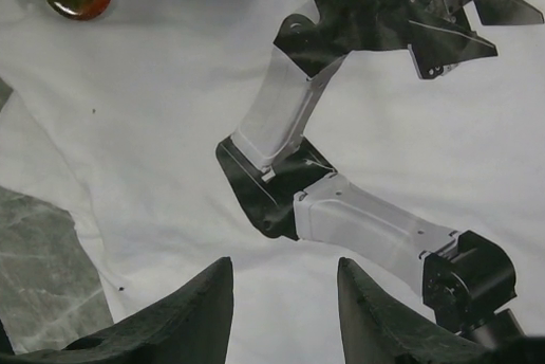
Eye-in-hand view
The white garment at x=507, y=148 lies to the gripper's right.
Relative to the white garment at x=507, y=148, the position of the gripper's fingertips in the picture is lower.
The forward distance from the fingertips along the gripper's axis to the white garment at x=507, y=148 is 11.2 cm.
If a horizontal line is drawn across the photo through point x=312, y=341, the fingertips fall above it.
